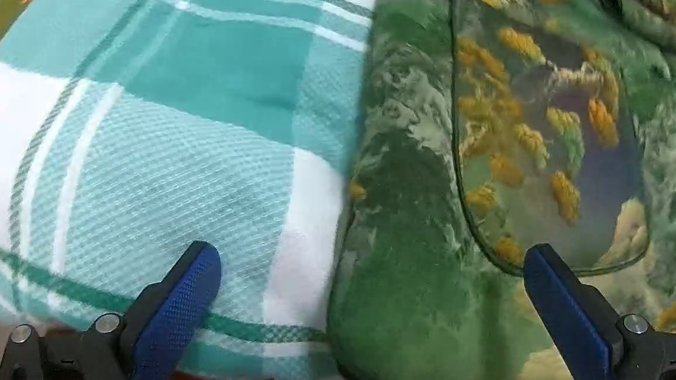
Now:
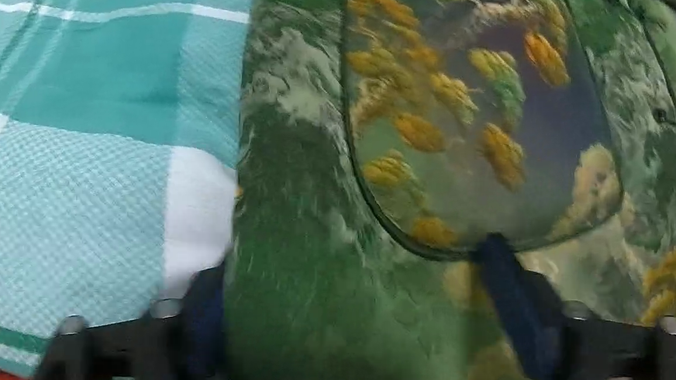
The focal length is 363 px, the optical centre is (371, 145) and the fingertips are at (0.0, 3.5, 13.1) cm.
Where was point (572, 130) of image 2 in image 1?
[617, 184]
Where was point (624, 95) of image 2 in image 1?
[659, 159]
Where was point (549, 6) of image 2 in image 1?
[608, 75]
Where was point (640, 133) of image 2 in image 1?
[668, 193]
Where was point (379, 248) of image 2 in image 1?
[471, 258]
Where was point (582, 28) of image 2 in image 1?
[631, 97]
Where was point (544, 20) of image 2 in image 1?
[604, 88]
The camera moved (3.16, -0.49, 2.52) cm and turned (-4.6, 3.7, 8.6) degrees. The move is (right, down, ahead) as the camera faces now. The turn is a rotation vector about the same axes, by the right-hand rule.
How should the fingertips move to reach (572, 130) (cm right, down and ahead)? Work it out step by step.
In image 1: (617, 184)
Lens distortion: too large to triangulate
Depth ≈ 14.5 cm
Right of the camera ≈ 9.1 cm
Down from the camera ≈ -0.7 cm
From the fingertips = (right, down, depth) - fingertips = (9.1, -0.7, 14.5) - (0.0, 3.5, 13.1) = (9.1, -4.2, 1.4) cm
Would closing now pinch that exact spot? no
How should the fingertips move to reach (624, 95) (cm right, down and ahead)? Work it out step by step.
In image 1: (659, 159)
Lens distortion: too large to triangulate
Depth ≈ 17.0 cm
Right of the camera ≈ 14.6 cm
Down from the camera ≈ -2.9 cm
From the fingertips = (right, down, depth) - fingertips = (14.6, -2.9, 17.0) - (0.0, 3.5, 13.1) = (14.6, -6.4, 3.9) cm
Would closing now pinch that exact spot? no
